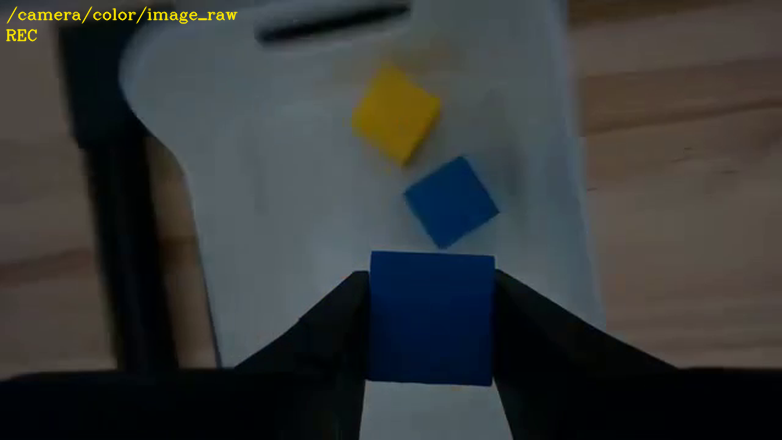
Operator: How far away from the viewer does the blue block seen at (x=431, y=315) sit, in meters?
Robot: About 0.092 m.
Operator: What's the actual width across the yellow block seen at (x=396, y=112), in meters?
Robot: About 0.033 m.
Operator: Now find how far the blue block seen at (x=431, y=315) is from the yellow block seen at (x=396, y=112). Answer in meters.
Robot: About 0.108 m.
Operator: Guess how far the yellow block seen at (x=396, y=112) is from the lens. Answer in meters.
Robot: About 0.173 m.
